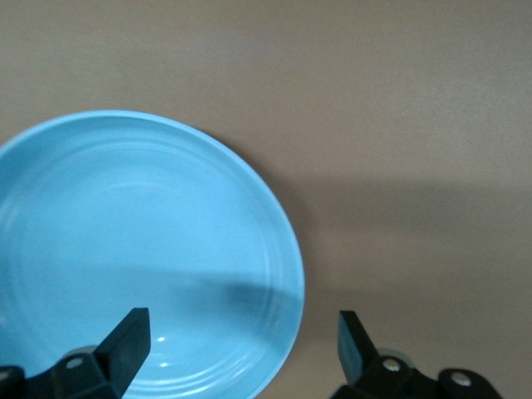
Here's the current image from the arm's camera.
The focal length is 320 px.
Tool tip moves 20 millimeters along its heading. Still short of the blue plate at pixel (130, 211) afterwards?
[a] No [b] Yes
b
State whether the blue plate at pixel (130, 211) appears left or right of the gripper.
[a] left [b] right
a
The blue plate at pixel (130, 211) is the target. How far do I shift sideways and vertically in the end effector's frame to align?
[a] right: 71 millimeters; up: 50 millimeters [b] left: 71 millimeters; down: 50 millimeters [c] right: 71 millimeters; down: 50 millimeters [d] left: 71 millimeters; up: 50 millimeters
d
